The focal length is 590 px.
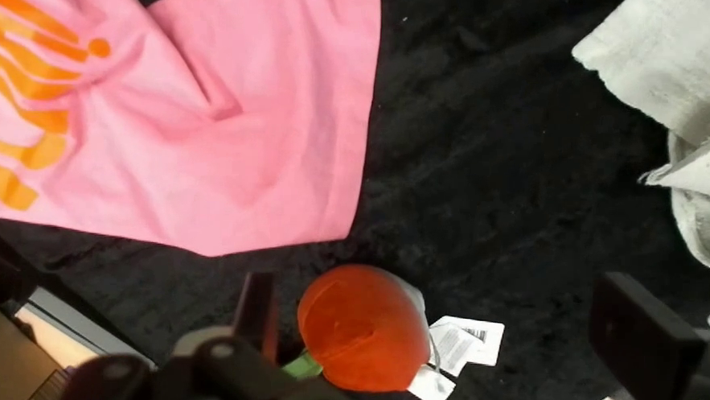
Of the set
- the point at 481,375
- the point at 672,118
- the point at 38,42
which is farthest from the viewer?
the point at 481,375

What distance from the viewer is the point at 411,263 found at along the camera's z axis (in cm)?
39.0

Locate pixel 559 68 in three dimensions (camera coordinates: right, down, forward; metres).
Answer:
(0.116, -0.074, 0.344)

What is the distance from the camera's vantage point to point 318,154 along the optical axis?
34.5 cm

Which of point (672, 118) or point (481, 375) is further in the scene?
point (481, 375)

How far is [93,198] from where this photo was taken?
356 mm

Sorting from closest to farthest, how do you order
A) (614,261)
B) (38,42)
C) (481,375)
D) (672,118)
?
(38,42)
(672,118)
(614,261)
(481,375)

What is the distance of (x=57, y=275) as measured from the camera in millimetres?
405

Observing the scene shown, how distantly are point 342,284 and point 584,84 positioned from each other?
180 millimetres

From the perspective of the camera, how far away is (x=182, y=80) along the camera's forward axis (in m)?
0.339

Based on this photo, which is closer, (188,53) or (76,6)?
(76,6)

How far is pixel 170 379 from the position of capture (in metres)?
0.111

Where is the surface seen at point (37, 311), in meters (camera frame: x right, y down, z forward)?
(-0.453, 0.159, 0.818)

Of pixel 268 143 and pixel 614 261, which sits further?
pixel 614 261

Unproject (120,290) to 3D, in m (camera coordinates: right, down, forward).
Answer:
(-0.166, 0.064, 0.409)

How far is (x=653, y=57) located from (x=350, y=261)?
0.210 meters

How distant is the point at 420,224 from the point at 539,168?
0.079 metres

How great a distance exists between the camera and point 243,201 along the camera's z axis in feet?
1.136

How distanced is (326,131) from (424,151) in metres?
0.063

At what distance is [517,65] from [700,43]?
8.9 centimetres

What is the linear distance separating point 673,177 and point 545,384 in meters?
0.168

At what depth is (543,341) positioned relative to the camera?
1.314 ft

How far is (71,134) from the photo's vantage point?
0.339 metres
